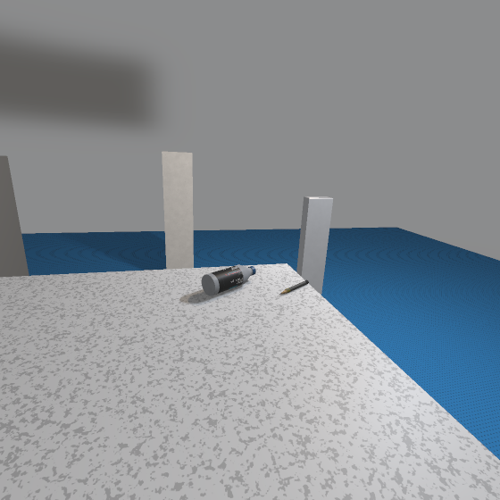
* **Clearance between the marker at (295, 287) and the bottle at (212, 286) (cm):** 11.5 centimetres
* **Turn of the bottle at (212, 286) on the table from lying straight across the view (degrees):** 46 degrees
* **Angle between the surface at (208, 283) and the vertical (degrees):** 1 degree
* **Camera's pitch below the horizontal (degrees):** 17 degrees
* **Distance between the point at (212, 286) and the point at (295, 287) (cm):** 26.2 centimetres
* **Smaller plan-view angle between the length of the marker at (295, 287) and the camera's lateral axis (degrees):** 46 degrees
